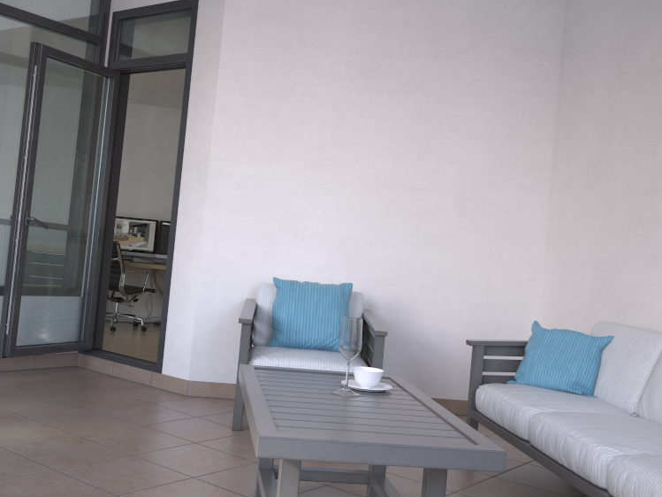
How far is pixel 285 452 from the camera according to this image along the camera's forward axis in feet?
7.12

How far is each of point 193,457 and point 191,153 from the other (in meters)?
2.18

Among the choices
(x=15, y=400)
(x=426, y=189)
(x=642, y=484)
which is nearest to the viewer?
(x=642, y=484)

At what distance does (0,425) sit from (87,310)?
1772mm

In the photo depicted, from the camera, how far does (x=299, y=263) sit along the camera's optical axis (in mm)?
5069

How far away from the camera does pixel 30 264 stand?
5040 millimetres

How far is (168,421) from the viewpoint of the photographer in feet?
13.9

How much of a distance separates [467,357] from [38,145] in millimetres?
3132

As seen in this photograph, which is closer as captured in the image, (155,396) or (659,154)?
(659,154)

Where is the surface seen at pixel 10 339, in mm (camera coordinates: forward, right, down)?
(4893, -2020, 570)

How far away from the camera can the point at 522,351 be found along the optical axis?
4228mm

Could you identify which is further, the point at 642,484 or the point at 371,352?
the point at 371,352

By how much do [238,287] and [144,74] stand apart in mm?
3675

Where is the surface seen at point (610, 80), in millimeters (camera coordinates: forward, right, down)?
(4642, 1644, -988)

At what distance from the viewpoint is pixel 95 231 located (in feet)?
18.1

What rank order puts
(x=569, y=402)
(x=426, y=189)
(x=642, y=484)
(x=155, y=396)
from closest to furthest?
(x=642, y=484) < (x=569, y=402) < (x=155, y=396) < (x=426, y=189)

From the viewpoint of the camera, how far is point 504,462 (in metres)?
2.27

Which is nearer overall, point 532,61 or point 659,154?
point 659,154

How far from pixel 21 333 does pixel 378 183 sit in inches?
99.0

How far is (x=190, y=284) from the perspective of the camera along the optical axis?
5.01 meters

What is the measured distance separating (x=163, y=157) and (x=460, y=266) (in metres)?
5.45

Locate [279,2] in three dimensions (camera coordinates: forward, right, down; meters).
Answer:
(5.03, -0.33, -1.60)

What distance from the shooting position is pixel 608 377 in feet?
12.5
